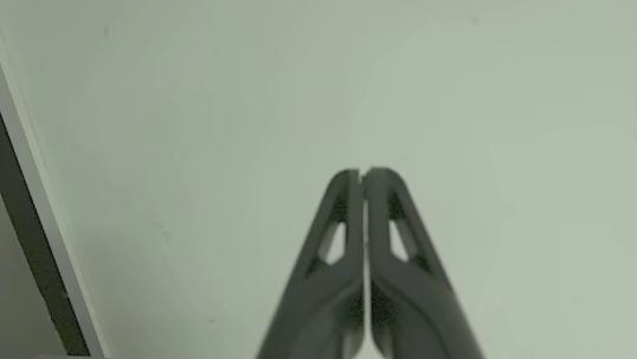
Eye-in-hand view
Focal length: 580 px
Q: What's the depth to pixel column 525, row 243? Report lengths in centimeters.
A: Its depth is about 79.7 cm.
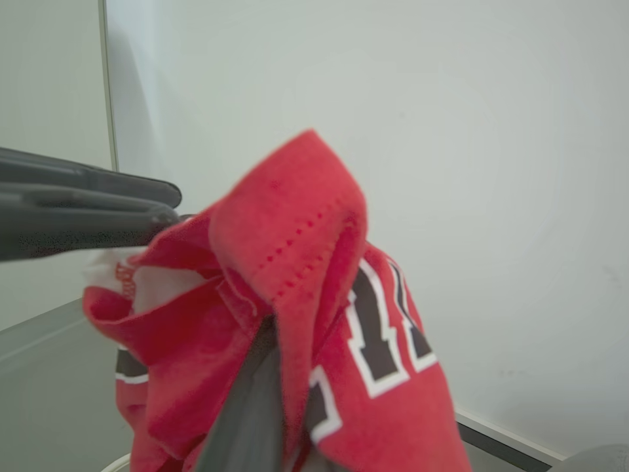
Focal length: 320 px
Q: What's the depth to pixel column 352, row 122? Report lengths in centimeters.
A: Its depth is about 53.2 cm.
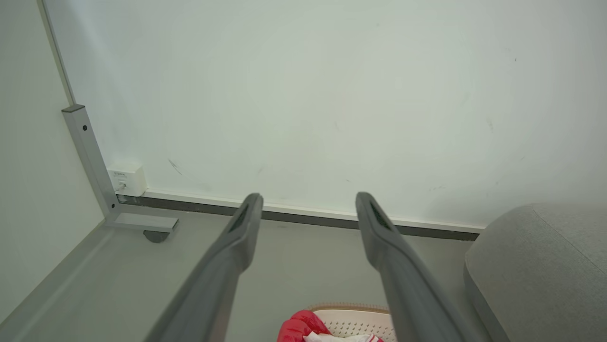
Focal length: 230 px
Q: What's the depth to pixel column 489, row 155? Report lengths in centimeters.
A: Its depth is about 68.6 cm.
